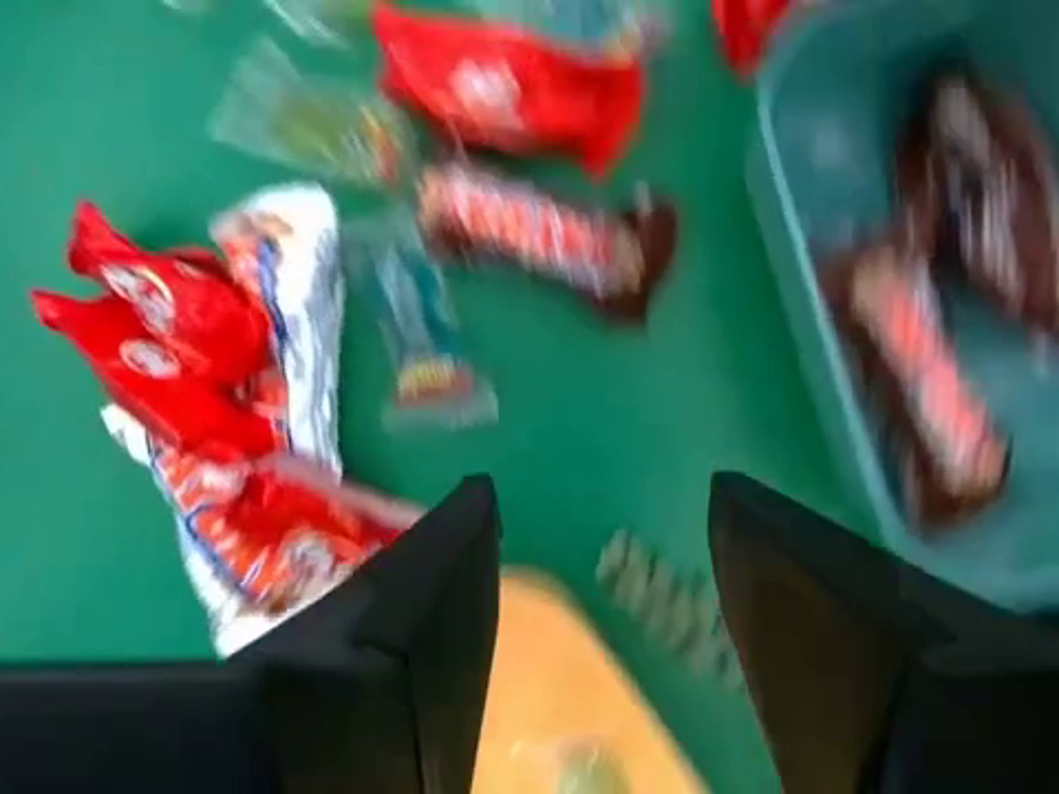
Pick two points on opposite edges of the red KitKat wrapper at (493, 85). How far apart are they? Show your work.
Real size ≈ 8.2 cm
Edge pixels: (382, 58), (636, 122)
Size in the image = √((636 - 382)² + (122 - 58)²) = 262 px
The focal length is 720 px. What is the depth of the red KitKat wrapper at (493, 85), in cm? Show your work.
Depth = focal length × real size / size in the image = 720 × 8.2 / 262 = 22.5 cm
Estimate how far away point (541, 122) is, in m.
0.218
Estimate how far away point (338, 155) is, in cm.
23.6
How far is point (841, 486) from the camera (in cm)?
23.4
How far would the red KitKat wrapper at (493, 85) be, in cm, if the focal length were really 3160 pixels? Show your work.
Depth = focal length × real size / size in the image = 3160 × 8.2 / 262 = 98.9 cm
